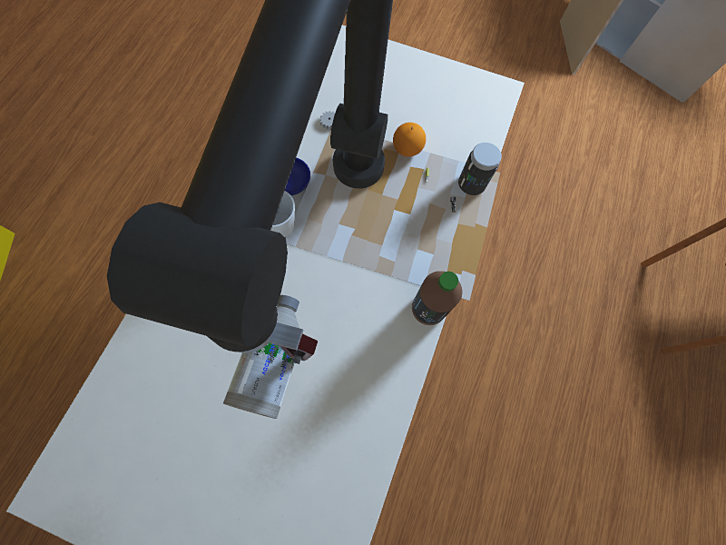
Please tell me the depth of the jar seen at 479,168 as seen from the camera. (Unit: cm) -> 80.8cm
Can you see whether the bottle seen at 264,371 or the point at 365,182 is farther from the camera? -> the point at 365,182
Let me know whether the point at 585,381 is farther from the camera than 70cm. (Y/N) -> Y
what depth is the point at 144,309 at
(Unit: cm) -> 27.6cm
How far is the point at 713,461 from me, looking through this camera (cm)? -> 153.0cm
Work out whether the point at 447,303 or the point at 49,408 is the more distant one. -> the point at 49,408
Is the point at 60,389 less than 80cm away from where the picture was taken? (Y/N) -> N
